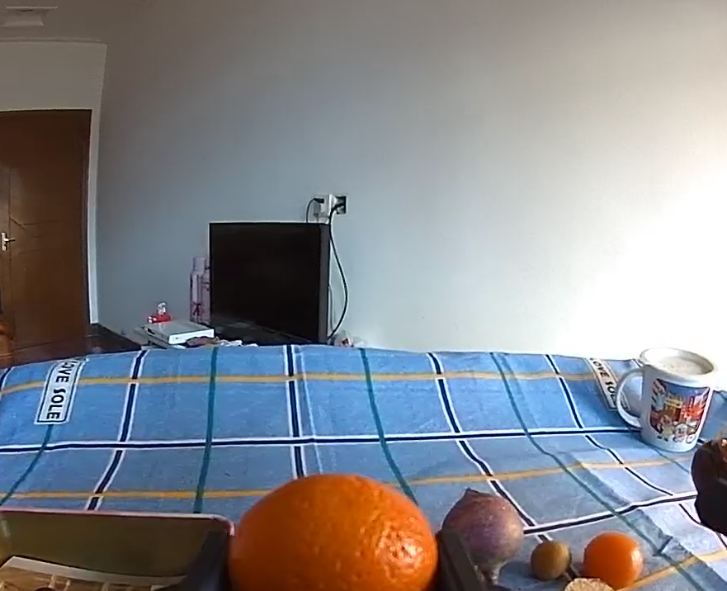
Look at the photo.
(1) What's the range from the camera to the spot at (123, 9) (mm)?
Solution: 3181 millimeters
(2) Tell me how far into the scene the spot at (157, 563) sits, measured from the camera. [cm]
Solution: 22.7 centimeters
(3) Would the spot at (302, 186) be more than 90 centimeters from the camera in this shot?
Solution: Yes
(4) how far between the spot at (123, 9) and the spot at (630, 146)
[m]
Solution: 3.716 meters
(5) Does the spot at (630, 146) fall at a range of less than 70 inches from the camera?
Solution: Yes
